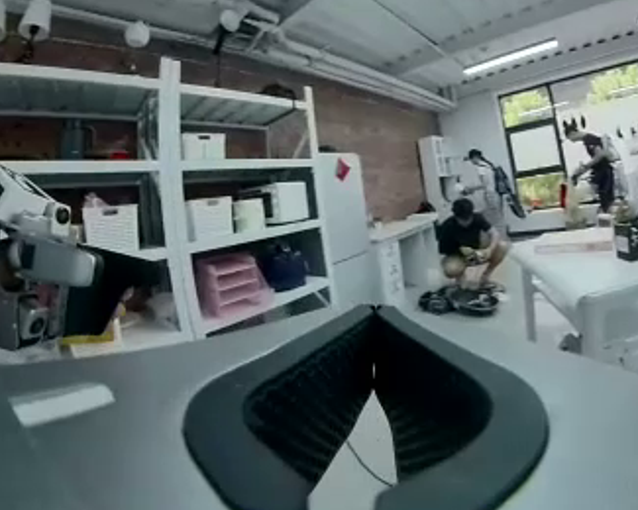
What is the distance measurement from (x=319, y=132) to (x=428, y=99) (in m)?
2.143

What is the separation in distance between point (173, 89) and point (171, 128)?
0.220 metres

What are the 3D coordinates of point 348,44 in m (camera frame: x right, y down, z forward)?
(0.260, -2.389, 2.833)

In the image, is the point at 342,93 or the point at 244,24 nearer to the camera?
the point at 244,24

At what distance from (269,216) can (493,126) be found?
4.250 meters

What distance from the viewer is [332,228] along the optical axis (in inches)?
88.50

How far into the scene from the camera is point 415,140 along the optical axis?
13.738 ft

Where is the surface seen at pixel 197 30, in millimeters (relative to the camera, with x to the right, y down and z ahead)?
(-1052, -1660, 1876)

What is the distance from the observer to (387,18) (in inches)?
90.63

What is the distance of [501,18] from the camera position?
85.34 inches

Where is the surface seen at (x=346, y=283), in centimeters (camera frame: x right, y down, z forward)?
(21.0, 22.5, 238.9)

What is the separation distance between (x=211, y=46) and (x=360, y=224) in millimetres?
1923

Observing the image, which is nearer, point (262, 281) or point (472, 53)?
point (262, 281)

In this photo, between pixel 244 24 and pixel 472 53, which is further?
pixel 472 53

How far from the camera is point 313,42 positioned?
2.725 meters

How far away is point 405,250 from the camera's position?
11.083 ft

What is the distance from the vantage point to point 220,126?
2.238 m

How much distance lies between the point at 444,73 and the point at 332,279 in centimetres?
375.6

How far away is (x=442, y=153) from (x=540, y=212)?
1.989 meters

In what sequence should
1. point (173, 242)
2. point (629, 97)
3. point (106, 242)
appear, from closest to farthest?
point (106, 242) < point (173, 242) < point (629, 97)

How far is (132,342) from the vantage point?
1428mm

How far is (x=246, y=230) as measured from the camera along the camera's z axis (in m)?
1.799

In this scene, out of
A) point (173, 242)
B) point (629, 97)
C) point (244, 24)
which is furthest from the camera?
point (629, 97)
